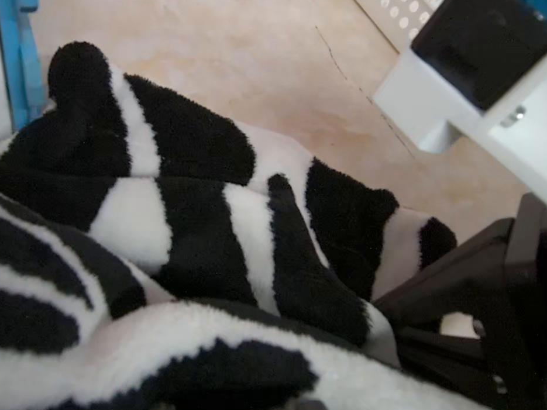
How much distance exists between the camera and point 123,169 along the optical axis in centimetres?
16.8

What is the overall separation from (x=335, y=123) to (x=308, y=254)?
145mm

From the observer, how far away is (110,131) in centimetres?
17.2

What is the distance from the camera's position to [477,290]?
0.468 feet

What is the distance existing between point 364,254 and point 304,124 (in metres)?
0.11

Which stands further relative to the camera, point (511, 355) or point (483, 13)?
point (511, 355)

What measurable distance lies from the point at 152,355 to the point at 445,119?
0.11 meters

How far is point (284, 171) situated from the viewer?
0.21 meters

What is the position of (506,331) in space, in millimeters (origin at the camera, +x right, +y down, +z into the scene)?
(76, 39, 140)

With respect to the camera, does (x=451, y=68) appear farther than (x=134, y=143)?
No

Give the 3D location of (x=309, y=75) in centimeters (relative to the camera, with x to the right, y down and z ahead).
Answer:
(2.6, -9.4, 31.1)

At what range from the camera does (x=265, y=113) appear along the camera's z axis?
26.6 centimetres

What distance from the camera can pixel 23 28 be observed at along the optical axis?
0.14 metres

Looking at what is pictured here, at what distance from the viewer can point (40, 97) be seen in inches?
5.96

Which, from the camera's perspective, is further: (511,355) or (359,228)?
(359,228)

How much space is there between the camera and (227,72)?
274mm

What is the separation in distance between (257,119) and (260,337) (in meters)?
0.18
